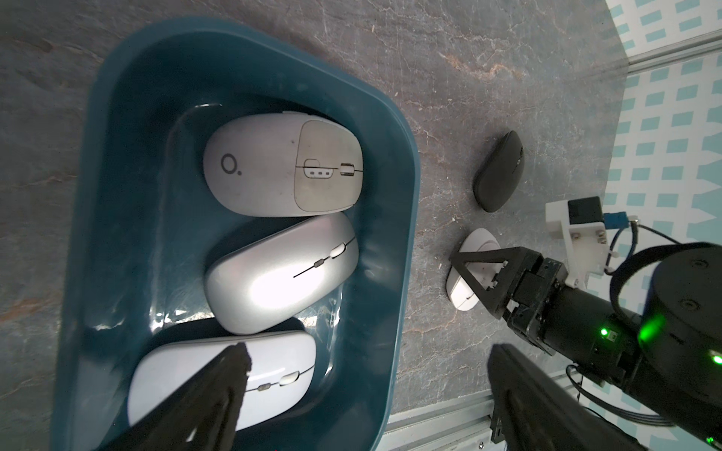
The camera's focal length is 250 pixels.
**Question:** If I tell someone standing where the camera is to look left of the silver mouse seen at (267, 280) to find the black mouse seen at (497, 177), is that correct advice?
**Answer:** no

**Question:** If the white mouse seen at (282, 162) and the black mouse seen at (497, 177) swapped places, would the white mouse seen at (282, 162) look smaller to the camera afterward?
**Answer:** yes

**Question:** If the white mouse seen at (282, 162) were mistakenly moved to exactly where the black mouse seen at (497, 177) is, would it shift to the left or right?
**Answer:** right

